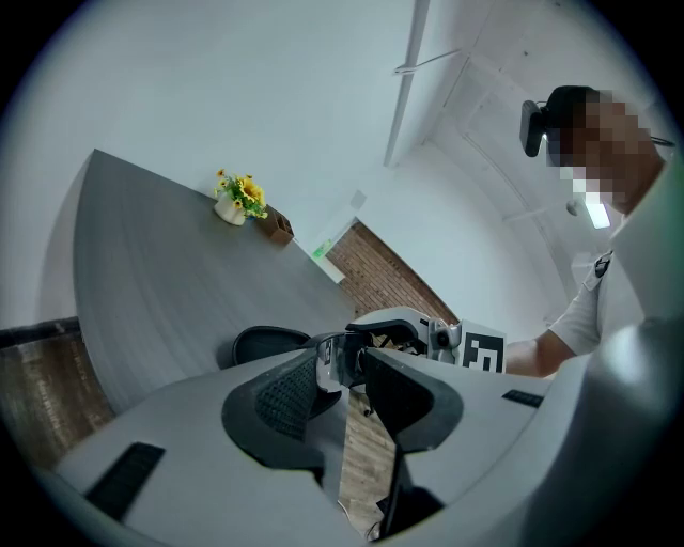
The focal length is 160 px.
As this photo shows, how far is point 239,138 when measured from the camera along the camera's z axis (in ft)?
1.39

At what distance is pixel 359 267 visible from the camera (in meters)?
2.11

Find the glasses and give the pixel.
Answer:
(333, 359)

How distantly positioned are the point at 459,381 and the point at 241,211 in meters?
0.63

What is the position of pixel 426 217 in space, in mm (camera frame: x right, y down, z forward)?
(1097, -689, 1806)

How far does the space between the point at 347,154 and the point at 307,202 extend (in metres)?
0.46

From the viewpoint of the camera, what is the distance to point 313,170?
2.934 feet

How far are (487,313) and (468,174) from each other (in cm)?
194.5

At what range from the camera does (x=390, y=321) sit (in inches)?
7.95

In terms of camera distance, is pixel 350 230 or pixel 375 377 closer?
pixel 375 377

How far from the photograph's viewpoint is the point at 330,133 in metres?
0.72

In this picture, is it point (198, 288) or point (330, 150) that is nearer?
point (198, 288)

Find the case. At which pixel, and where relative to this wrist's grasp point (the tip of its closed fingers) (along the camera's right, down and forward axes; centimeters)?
[263,345], offset (-11.2, 4.8, 9.2)

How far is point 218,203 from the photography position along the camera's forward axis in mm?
469

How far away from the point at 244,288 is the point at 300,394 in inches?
12.26

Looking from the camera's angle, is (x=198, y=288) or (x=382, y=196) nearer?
(x=198, y=288)

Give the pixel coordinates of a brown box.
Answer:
(279, 224)

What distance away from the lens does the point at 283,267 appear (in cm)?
61.2

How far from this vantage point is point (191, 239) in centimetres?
27.8

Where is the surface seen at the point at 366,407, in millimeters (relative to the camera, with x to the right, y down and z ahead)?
(274, 1338, 1321)
